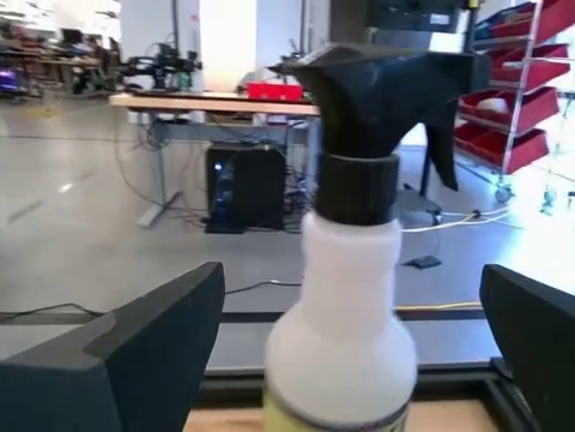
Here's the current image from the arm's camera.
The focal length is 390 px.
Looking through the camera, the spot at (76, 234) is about 2.27 m away.
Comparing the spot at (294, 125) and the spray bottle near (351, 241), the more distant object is the spot at (294, 125).
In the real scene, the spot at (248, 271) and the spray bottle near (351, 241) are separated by 1.86 m, point to point.
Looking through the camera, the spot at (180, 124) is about 2.48 m away.
